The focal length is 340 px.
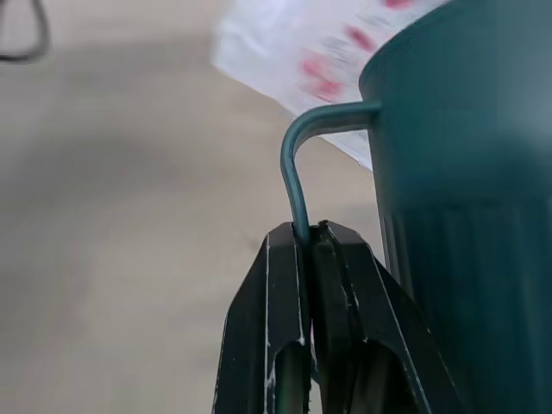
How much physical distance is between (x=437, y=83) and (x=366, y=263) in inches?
1.76

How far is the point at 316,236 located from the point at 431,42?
0.053 meters

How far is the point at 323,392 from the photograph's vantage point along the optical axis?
0.064m

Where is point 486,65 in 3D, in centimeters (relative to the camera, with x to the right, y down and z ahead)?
(4.6, -3.0, 7.2)

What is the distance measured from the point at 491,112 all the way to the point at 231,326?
6.9 cm

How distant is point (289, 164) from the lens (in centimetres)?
8.9

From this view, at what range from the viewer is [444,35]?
0.075m

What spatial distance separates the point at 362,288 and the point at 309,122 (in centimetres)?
4.7

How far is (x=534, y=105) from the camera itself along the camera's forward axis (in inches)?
2.70

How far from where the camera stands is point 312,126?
0.092m

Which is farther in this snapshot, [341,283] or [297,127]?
[297,127]

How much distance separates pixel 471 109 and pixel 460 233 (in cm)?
2.7

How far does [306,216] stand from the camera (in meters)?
0.086

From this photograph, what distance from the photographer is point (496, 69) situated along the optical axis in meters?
0.071

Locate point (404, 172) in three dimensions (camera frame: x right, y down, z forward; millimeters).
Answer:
(33, -8, 82)

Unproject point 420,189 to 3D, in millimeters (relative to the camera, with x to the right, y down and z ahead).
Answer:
(35, -4, 79)

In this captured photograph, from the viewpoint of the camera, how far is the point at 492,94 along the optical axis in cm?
7.1

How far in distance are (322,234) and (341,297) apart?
0.026m

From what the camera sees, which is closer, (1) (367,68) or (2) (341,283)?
(2) (341,283)

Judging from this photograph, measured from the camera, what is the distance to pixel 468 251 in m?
0.070
